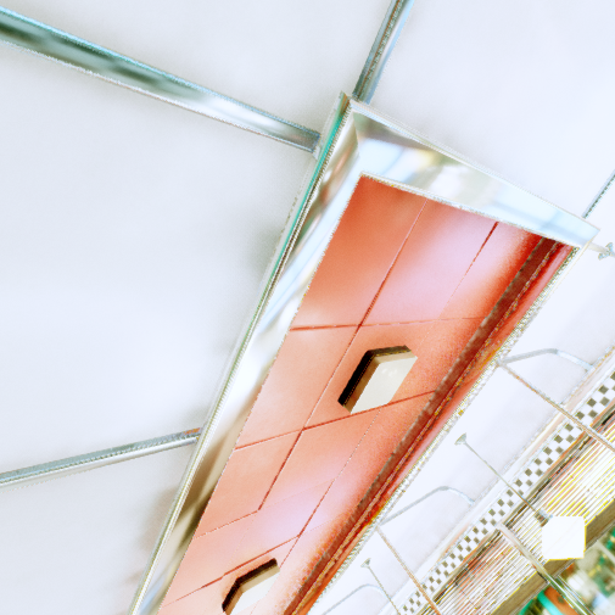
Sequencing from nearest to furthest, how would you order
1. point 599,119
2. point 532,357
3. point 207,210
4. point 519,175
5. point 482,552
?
point 207,210 < point 519,175 < point 599,119 < point 532,357 < point 482,552

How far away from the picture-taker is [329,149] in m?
0.84

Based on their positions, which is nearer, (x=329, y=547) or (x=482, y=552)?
(x=329, y=547)

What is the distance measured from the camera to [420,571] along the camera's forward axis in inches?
204

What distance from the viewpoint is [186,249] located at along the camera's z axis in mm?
883

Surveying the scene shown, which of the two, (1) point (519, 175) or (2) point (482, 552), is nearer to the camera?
(1) point (519, 175)

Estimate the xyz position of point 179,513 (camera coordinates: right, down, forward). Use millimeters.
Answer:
(-447, 705, 1389)

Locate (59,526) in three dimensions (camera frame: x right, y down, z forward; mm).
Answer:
(-759, 660, 1203)

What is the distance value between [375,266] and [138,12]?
46.4 inches

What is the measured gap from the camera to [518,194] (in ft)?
4.82

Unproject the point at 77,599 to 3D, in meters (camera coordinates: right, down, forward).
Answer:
(-0.87, 1.09, 1.52)

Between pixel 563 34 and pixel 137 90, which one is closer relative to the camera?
pixel 137 90

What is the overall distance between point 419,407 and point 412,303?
1318 millimetres

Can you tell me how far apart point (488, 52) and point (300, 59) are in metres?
0.65

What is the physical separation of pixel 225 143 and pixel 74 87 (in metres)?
0.29

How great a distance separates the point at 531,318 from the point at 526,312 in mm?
83

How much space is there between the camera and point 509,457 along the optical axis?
14.4 feet

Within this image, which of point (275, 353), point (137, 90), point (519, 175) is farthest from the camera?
point (519, 175)

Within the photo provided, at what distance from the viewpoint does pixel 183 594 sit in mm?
2415

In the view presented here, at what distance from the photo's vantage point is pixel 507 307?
8.54ft

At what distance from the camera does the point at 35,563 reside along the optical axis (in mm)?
1243

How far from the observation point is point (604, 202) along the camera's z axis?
2379mm

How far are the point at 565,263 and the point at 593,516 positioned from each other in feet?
9.77
